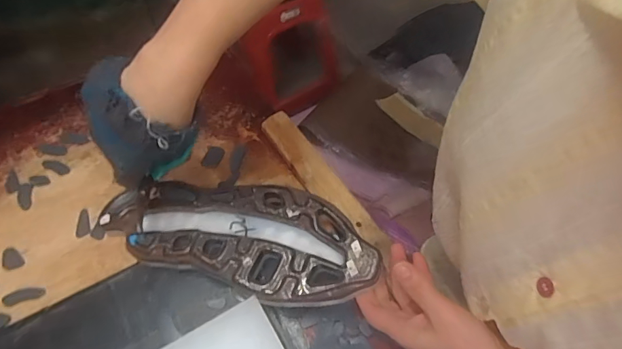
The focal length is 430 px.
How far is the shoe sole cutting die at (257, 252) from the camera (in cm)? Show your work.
Endpoints: (121, 193), (379, 279)
True size ≈ 27.4 cm
Apparent size = √((379 − 121)² + (279 − 193)²) = 272 px
Depth = focal length × true size / apparent size = 430 × 27.4 / 272 = 43.3 cm
